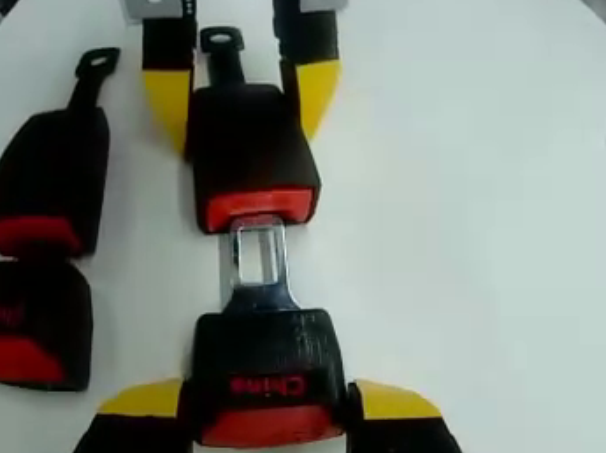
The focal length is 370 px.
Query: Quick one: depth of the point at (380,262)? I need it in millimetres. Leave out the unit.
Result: 168
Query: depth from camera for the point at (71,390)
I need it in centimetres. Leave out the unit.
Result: 10
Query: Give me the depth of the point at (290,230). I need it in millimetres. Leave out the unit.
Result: 166
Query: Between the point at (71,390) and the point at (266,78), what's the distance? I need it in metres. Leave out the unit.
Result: 0.20
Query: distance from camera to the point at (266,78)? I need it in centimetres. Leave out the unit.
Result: 22
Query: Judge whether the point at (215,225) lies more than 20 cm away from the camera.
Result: no
